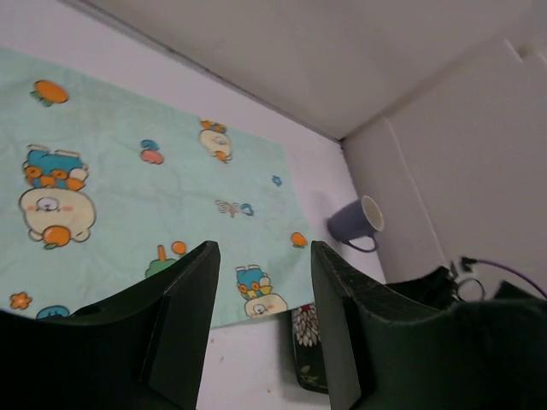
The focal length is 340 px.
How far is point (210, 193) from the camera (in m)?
0.533
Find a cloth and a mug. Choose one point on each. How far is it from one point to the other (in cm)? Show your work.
Cloth: at (118, 181), depth ~ 42.1 cm
Mug: at (360, 219), depth ~ 70.2 cm
Difference across the image ~ 38.1 cm
Depth difference = 70.2 - 42.1 = 28.1 cm
Straight-line distance = sqrt(difference across the image**2 + depth difference**2) = sqrt(38.1**2 + 28.1**2) = 47.3 cm
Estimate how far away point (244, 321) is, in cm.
48.1
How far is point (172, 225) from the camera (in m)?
0.455
